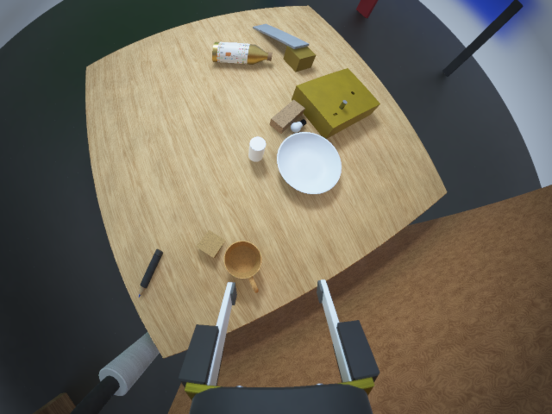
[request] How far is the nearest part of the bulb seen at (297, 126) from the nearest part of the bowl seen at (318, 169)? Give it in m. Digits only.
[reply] 0.023
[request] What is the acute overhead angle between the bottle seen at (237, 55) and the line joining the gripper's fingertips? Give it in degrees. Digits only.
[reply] 4
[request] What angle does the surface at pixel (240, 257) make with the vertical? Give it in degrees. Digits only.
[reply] 90
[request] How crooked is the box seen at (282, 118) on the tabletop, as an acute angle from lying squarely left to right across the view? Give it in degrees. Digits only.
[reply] 50
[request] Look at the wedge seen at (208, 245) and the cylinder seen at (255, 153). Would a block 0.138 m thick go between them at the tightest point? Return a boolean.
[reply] True
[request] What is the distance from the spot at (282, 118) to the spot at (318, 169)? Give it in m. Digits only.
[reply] 0.163
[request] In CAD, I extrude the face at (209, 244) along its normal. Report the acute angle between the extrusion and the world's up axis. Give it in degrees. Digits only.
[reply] 33
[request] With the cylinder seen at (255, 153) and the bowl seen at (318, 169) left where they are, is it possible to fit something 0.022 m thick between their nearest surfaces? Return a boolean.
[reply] True
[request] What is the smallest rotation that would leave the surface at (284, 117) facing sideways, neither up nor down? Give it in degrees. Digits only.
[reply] 90
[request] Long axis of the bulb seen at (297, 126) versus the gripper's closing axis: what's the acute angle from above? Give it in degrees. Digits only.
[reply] 40
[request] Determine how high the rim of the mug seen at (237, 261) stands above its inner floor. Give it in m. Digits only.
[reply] 0.056
